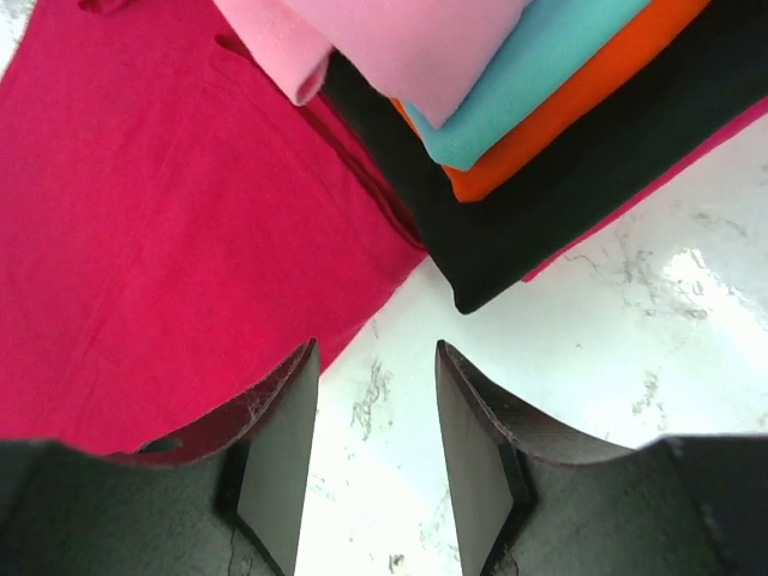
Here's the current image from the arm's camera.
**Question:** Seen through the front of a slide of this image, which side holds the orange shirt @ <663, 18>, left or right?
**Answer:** right

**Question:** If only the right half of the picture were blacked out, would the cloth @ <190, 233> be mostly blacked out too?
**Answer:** no

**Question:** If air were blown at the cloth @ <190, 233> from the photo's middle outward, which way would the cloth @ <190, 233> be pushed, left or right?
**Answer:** left

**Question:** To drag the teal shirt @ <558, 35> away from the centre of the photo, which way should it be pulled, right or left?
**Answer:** right

